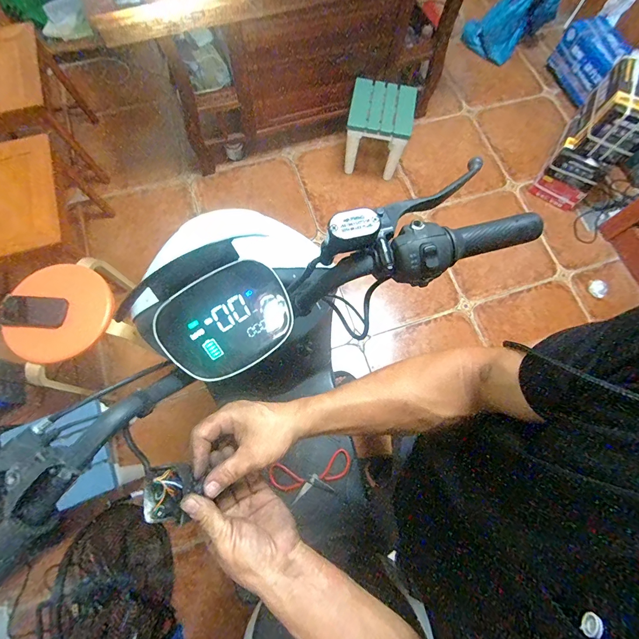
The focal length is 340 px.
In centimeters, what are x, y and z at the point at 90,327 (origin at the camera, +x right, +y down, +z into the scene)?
(-61.8, 2.3, 93.0)

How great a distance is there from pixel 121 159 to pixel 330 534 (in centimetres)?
167.5

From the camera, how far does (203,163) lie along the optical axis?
1.52 meters

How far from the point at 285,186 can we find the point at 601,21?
62.04 inches

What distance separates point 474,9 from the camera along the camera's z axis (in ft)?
5.26

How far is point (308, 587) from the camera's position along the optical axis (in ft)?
1.05

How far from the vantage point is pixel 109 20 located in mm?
913

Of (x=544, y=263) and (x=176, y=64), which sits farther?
(x=544, y=263)

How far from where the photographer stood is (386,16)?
120.0cm

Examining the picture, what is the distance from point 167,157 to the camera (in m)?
1.58

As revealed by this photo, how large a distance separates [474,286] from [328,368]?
2.719 ft

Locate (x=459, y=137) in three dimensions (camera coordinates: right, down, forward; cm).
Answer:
(66.3, -86.2, 163.1)

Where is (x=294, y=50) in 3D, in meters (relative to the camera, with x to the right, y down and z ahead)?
(-0.086, -0.940, 1.201)

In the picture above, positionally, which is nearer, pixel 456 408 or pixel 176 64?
pixel 456 408

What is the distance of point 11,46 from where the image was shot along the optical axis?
1.26 meters

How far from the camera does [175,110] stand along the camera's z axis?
165.6cm

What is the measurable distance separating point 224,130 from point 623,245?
177.3cm

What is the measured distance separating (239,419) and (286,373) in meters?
0.63

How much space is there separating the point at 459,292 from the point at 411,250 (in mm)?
1204

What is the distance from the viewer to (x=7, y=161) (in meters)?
1.22

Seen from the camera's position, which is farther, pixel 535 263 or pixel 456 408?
pixel 535 263

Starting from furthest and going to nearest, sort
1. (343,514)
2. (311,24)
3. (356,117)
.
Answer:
(356,117), (311,24), (343,514)

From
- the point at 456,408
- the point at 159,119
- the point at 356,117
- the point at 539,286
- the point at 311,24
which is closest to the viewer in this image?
the point at 456,408
